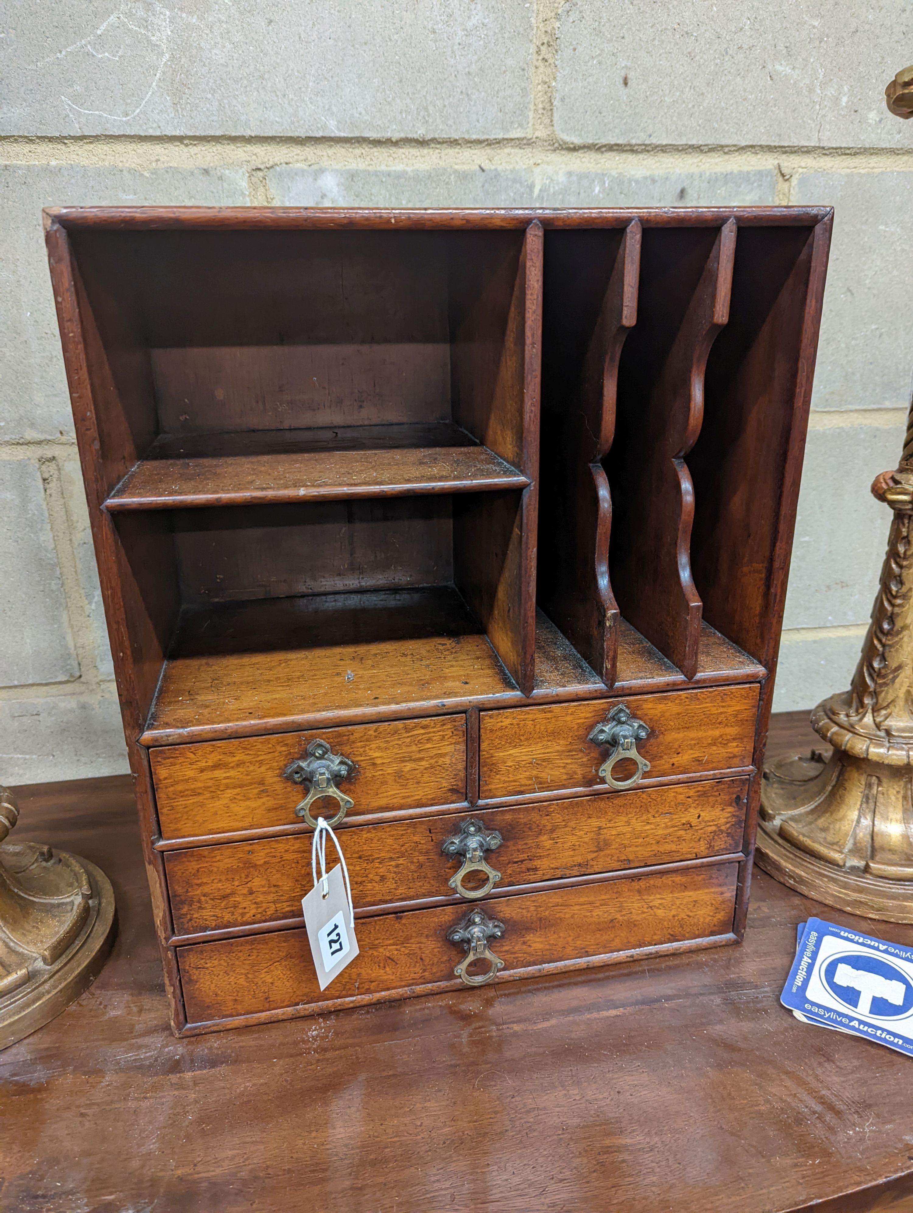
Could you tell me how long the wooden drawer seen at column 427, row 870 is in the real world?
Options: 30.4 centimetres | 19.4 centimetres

30.4 centimetres

